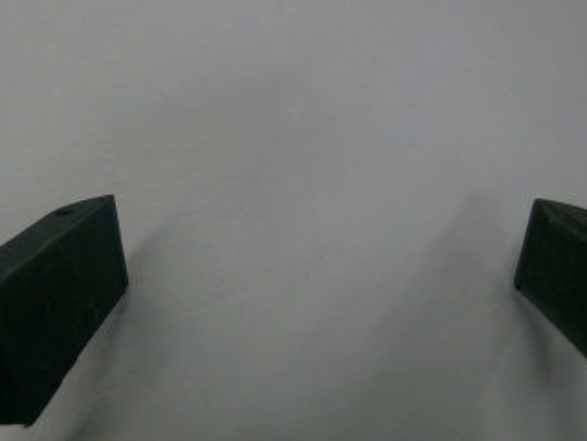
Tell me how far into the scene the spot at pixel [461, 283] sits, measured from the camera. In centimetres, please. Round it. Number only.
11
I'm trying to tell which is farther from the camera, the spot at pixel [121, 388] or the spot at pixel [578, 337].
spot at pixel [121, 388]
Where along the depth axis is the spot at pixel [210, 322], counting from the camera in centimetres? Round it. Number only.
11
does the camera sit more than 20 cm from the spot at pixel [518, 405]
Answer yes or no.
No
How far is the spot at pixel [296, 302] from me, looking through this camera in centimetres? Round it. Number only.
11
